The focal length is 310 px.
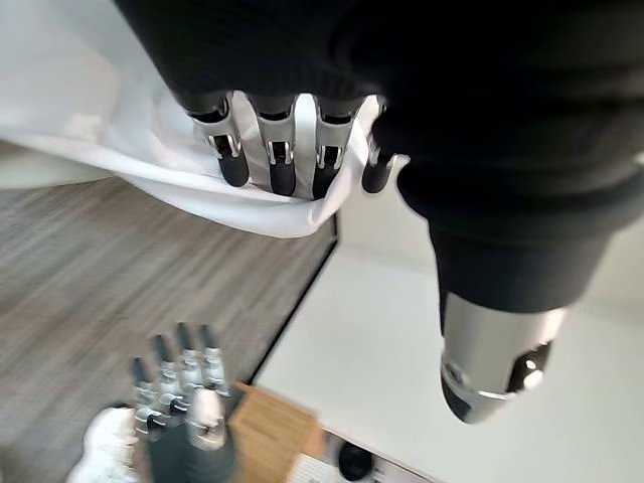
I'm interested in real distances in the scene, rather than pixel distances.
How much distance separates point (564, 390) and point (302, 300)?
105.7 centimetres

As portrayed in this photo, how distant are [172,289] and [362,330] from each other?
2.438 feet

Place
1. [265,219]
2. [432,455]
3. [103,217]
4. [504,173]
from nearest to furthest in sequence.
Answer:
[504,173], [265,219], [103,217], [432,455]

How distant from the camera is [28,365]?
0.625 metres

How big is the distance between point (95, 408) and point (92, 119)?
830mm

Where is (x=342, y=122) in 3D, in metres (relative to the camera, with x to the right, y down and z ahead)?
(0.007, -0.068, 0.156)

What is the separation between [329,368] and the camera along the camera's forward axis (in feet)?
3.951

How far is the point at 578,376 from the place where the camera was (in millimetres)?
1140

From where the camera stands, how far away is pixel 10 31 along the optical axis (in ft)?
0.574

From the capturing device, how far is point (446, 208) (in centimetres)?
7.4

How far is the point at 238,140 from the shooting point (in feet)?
0.552

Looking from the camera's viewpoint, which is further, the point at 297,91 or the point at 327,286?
the point at 327,286

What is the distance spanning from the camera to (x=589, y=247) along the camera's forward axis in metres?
0.070

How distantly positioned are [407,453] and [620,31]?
1.211 meters

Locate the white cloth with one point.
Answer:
(253, 206)

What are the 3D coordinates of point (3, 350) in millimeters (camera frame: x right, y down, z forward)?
(-611, 171, 585)

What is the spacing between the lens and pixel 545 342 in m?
0.092

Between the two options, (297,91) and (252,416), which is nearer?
(297,91)
